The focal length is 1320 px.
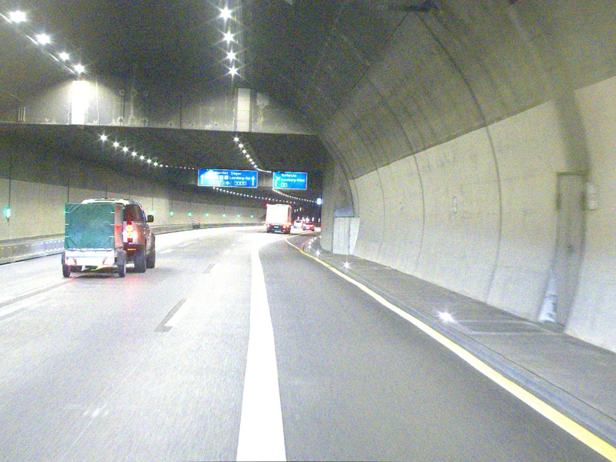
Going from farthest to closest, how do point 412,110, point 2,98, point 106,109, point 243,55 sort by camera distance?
point 106,109 > point 2,98 > point 243,55 > point 412,110

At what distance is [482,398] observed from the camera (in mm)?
11641

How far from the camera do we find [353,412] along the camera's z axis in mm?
10663

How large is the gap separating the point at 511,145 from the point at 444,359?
24.3 feet

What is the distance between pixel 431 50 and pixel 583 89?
803cm

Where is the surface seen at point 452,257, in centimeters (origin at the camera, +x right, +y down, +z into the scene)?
(316, 57, 2893)

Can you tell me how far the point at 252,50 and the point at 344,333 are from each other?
1070 inches

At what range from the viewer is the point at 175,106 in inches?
2196

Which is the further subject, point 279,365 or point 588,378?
point 279,365

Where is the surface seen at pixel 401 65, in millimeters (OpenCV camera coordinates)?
(1937, -3423, 27437)

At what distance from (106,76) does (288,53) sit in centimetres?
1649

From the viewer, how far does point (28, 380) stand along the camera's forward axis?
12.2 meters

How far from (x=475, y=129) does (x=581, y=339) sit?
8630 mm

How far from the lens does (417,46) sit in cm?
2447

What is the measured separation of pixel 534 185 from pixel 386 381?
8127mm

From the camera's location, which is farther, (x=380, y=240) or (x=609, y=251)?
(x=380, y=240)

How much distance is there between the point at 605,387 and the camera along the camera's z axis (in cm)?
1205

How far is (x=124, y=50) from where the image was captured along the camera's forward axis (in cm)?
5141

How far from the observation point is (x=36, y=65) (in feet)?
160

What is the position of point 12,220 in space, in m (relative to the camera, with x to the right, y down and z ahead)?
(-14.12, -0.52, 62.75)

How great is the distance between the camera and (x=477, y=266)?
2522 cm

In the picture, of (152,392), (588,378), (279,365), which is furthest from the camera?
(279,365)

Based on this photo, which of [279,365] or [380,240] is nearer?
[279,365]
